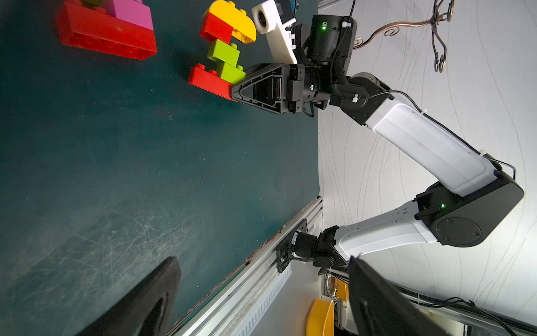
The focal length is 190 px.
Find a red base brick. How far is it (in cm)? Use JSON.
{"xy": [208, 80], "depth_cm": 22.5}
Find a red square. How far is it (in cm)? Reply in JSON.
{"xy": [217, 27], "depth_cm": 21.2}
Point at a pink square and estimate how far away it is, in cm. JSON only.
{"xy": [130, 13], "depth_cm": 16.2}
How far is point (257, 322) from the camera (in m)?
0.402
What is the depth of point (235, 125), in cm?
32.7
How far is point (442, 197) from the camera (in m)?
0.305
